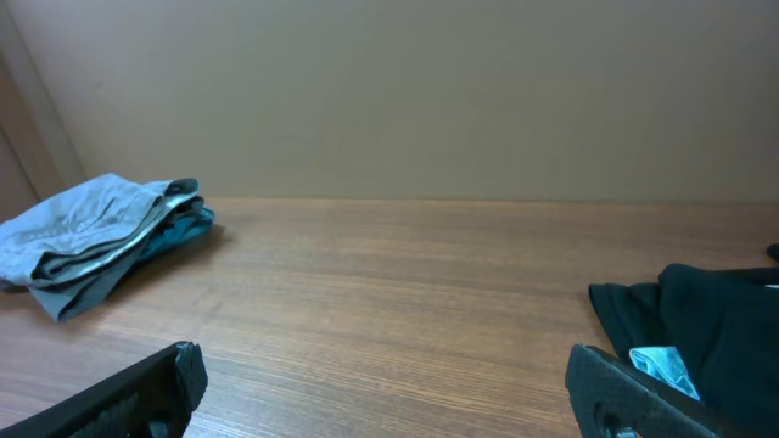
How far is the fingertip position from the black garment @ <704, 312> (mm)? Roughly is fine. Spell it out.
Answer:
three hundred forty-one millimetres
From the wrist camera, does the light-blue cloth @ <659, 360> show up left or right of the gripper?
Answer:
right
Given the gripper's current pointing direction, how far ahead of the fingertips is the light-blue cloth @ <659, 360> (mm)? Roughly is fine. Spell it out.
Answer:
one hundred forty-two millimetres
